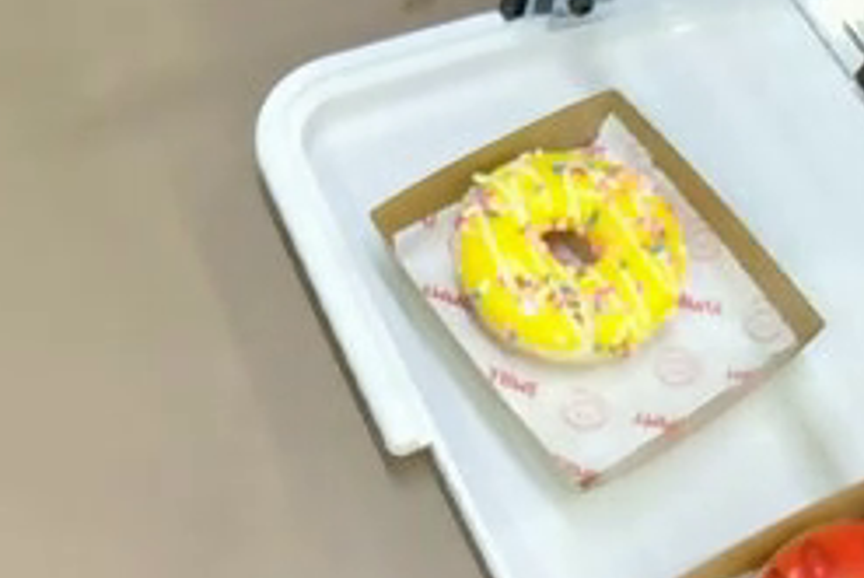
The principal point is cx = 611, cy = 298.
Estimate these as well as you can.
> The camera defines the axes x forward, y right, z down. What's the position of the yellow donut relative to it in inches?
(20.0, -0.7, -1.0)
